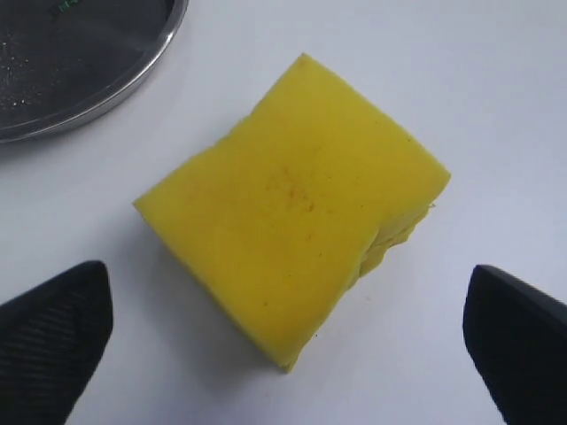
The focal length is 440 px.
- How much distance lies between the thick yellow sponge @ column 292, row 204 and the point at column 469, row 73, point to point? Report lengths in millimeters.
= 188
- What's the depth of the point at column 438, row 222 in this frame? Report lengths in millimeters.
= 263
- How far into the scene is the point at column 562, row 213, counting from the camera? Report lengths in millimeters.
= 267
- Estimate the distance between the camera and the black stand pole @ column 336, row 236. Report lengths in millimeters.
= Not visible.
